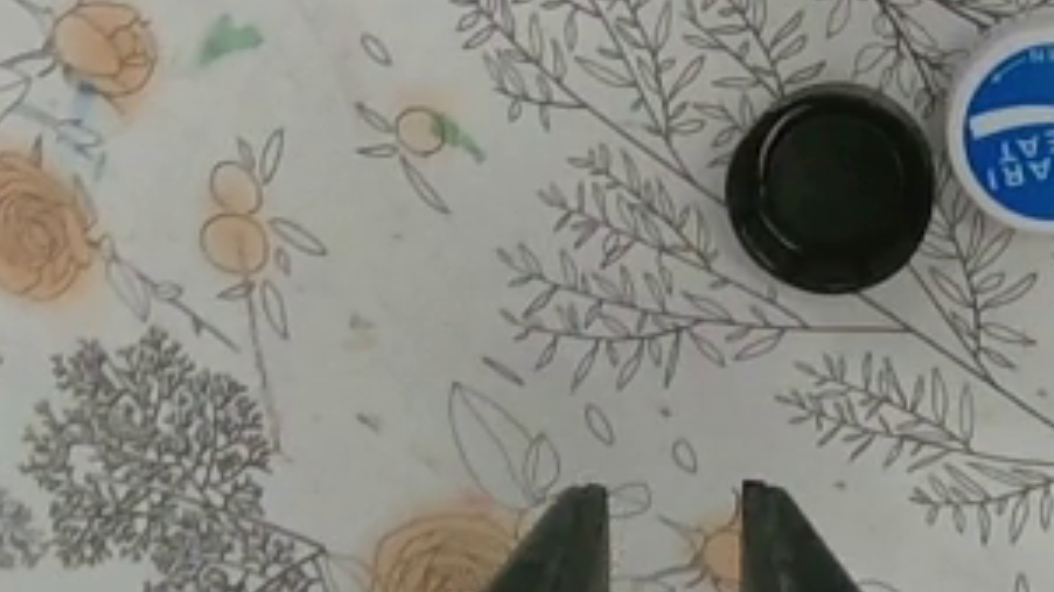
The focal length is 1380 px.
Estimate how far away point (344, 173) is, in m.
0.230
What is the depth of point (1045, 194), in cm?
19.1
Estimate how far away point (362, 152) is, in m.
0.228
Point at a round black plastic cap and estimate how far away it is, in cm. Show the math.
Pixel: (831, 183)
Edge pixels: (726, 190), (933, 190)
Size in the image = 933 − 726 = 207 px
Actual size ≈ 3.0 cm
Distance = focal length × actual size ÷ size in the image = 1380 × 3.0 ÷ 207 = 20.0 cm
